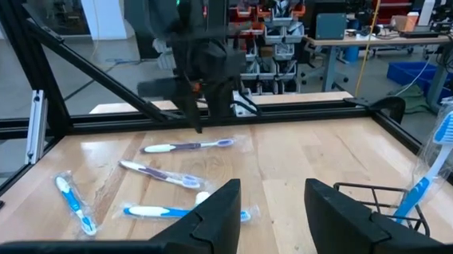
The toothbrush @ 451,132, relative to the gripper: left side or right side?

Right.

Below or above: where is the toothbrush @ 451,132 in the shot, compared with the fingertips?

Above.

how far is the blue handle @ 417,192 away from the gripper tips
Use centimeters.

17.5cm.

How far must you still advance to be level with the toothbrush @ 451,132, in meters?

0.088m.

